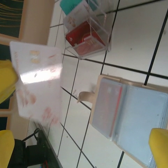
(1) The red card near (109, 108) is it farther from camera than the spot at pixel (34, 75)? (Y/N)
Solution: Y
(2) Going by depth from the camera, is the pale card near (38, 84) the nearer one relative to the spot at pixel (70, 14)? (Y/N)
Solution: Y
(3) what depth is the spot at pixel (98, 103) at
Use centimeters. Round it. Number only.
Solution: 26
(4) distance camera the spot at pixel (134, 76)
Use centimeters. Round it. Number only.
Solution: 21
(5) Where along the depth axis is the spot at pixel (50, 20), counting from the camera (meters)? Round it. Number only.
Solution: 0.60
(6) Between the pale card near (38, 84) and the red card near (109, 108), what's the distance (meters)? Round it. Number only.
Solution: 0.14
